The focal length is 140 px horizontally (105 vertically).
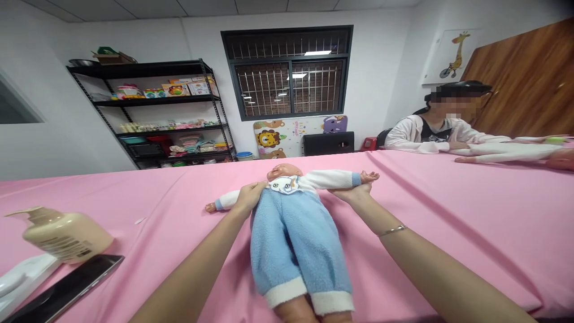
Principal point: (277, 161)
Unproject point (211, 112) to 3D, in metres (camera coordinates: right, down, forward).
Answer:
(-1.011, -0.990, 2.179)

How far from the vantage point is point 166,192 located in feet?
1.859

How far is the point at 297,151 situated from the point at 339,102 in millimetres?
1250

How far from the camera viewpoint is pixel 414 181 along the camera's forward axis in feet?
1.758

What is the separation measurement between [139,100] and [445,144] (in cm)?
322.0

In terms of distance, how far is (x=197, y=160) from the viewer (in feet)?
7.883

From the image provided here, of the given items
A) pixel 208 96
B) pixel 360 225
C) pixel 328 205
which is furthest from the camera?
pixel 208 96

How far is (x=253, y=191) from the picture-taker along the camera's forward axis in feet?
1.059

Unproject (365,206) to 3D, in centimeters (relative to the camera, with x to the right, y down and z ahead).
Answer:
(18.2, 12.4, 29.7)

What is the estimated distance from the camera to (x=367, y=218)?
28.4cm

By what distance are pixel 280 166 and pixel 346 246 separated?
31.7 centimetres

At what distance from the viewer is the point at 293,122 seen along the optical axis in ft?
7.473

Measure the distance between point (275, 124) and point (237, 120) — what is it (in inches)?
23.33

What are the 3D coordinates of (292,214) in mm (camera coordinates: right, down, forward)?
(30, 146, 295)

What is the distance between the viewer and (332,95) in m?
2.557

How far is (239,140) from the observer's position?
7.766 feet

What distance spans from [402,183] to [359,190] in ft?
1.060

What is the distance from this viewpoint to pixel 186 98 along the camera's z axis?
6.064ft

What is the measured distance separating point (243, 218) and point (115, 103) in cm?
296.3

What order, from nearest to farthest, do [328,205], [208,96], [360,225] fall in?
[360,225], [328,205], [208,96]

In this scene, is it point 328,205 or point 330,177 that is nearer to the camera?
point 330,177

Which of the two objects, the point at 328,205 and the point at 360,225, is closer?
the point at 360,225
